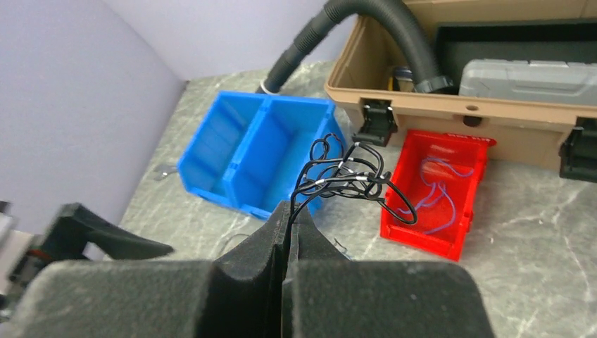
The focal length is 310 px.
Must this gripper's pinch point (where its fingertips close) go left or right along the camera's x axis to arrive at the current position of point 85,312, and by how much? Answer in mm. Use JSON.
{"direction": "left", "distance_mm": 16}

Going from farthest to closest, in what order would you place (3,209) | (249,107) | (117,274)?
1. (249,107)
2. (3,209)
3. (117,274)

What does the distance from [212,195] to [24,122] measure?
439mm

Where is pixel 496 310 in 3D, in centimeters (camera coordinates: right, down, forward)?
(26.7, 19.7, 41.8)

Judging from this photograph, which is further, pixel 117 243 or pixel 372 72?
pixel 372 72

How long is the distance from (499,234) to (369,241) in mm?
197

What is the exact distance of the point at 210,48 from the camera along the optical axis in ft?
2.841

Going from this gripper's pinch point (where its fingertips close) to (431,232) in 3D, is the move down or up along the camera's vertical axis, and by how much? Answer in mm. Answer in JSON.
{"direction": "down", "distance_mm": 87}

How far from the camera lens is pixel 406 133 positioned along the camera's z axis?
0.527 metres

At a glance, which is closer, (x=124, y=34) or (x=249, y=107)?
(x=249, y=107)

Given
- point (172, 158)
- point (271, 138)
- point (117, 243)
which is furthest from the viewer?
point (172, 158)

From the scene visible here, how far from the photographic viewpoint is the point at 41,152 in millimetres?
680

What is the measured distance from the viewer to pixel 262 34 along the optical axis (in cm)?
77.3

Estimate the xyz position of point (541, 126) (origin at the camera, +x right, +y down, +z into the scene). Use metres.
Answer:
(0.278, -0.048, 0.353)

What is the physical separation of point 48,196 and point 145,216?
0.208m

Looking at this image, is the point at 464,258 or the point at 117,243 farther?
the point at 464,258

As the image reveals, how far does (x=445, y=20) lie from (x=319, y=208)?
1.325 ft

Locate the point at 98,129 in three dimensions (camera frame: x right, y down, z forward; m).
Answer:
(-0.537, -0.098, 0.790)

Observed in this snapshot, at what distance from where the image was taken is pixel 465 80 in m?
0.443

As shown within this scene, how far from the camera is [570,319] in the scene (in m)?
0.386

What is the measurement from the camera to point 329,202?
0.596 m

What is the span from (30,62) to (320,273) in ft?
2.952

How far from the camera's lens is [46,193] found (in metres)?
0.689

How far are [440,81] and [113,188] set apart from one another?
0.836 meters

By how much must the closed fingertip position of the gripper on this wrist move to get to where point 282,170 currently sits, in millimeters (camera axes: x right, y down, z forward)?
(-41, -12, 523)

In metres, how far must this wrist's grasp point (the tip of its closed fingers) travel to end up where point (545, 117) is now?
0.353

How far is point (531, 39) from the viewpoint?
48.2 centimetres
